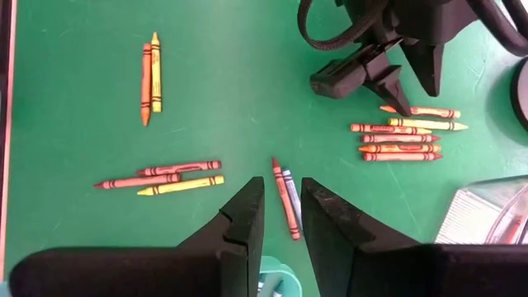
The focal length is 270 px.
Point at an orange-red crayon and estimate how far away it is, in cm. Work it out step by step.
Position in the image: (277, 172)
Edge pixels: (274, 157), (297, 239)
Apparent span = sqrt((297 - 274)**2 + (239 - 157)**2) = 85 px
Physical span ~ 9.0 cm
Distance = focal length * physical span / apparent span = 270 * 9.0 / 85 = 28.6 cm
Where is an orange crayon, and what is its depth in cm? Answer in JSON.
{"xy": [147, 73], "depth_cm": 29.9}
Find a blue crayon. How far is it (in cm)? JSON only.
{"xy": [290, 185], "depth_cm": 28.9}
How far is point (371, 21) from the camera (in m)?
0.23
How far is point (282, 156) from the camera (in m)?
0.30
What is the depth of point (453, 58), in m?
0.32
